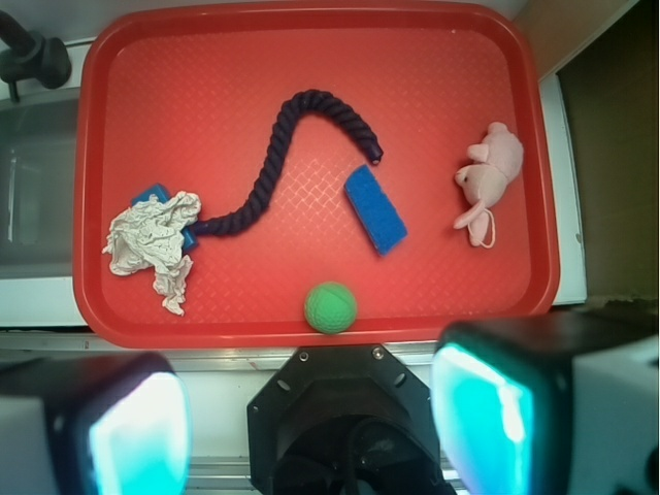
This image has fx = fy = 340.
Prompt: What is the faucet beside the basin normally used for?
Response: It is normally used for running water into the basin.

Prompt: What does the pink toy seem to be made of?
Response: Soft plush fabric

Prompt: Not the pixel distance, the real one: how far is pixel 626,257 from the red plastic tray at 310,62?
Response: The straight-line distance between pixel 626,257 and the red plastic tray at 310,62 is 12.4 inches.

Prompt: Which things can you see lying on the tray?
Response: I can see a dark twisted rope, a crumpled whitish cloth, blue blocks, a green ball and a pink plush toy.

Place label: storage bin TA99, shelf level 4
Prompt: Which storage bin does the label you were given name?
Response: The label names storage bin TA99.

